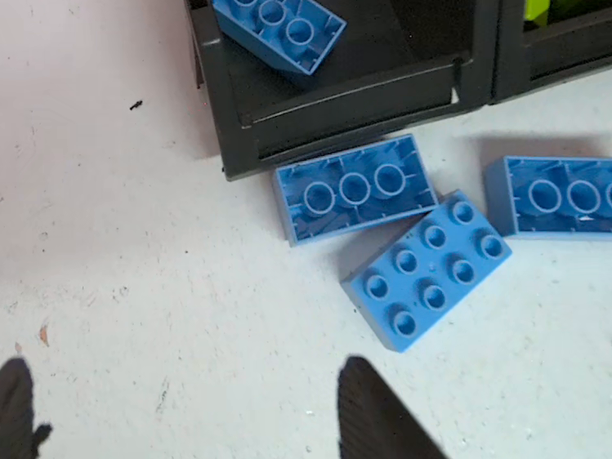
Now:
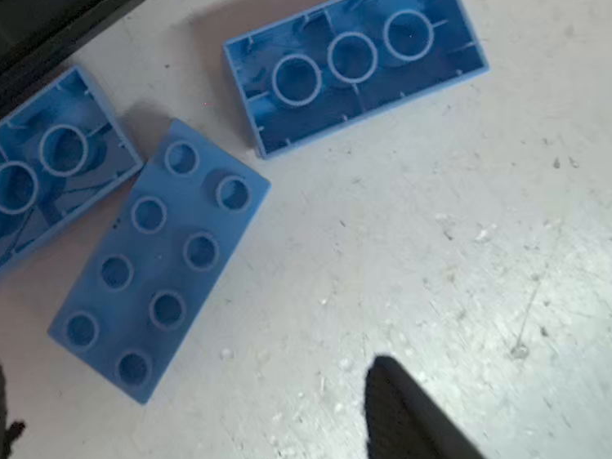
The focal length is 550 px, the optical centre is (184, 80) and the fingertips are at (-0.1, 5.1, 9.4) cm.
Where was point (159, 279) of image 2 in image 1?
[433, 278]
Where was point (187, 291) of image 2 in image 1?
[450, 292]
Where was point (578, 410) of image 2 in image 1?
out of view
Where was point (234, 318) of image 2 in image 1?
[452, 335]
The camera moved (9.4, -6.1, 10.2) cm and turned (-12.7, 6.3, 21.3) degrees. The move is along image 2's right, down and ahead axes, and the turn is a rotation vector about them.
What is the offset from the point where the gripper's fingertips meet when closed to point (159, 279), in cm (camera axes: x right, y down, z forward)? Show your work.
In image 1: (433, 278)
Lens distortion: small
Corrected for the turn = (433, 278) rotated by (12.7, -6.3, -21.3) degrees = (386, 62)
Shift in x = 386 − 159 = 227 px
Pixels from centre = 386 − 184 = 202 px
Depth = (focal length × move right − pixels from centre × move ahead) / shift = (550 × 9.4 − 202 × 10.2) / 227 = (5170 − 2060.4) / 227 = 3109.6 / 227 = 13.7 cm
Right of the camera ≈ -0.6 cm
Down from the camera ≈ 4.6 cm
From the fingertips = (right, down, depth) − fingertips = (-0.6, 4.6, 13.7) − (-0.1, 5.1, 9.4) = (-0.5, -0.5, 4.3) cm
Would closing now pinch that exact spot? no
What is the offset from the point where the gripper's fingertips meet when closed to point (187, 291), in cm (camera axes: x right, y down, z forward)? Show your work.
In image 1: (450, 292)
Lens distortion: small
Corrected for the turn = (450, 292) rotated by (12.7, -6.3, -21.3) degrees = (403, 68)
Shift in y = 68 − 291 = -223 px
Pixels from centre = 68 − 80 = -12 px
Depth = (focal length × move down − pixels from centre × move ahead) / shift = (550 × (-6.1) − (-12) × 10.2) / (-223) = (-3355 − (-122.4)) / (-223) = -3232.6 / (-223) = 14.5 cm
Right of the camera ≈ 0.1 cm
Down from the camera ≈ 5.2 cm
From the fingertips = (right, down, depth) − fingertips = (0.1, 5.2, 14.5) − (-0.1, 5.1, 9.4) = (0.2, 0.1, 5.1) cm
Would closing now pinch that exact spot? no
